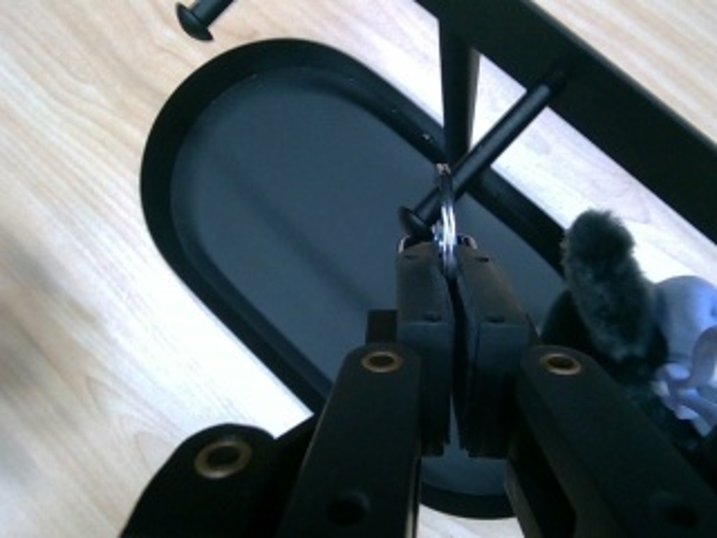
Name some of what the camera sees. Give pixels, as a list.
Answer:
- pale lilac charm (711, 337)
- grey fuzzy charm (603, 279)
- small metal key ring (444, 220)

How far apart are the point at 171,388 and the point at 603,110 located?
27.6cm

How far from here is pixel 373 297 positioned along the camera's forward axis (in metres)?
0.277

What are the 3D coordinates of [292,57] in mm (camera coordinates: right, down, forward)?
(-39, -127, 296)

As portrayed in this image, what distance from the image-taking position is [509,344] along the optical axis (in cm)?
7.5

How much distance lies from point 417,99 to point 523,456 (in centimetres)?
25.0

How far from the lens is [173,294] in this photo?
11.86 inches

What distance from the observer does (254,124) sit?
0.988 ft

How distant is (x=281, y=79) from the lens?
30.1 cm

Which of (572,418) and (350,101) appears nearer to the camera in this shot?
(572,418)

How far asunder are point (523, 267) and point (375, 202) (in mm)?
91

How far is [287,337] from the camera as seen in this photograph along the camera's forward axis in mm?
285

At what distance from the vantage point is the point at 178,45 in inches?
12.55

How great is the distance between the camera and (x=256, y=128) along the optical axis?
30.1cm

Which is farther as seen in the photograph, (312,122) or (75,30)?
(75,30)

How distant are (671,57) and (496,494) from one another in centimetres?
26.4

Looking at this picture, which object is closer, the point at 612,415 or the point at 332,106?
the point at 612,415

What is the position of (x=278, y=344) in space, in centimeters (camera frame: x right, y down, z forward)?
(-4.5, 4.3, 28.5)
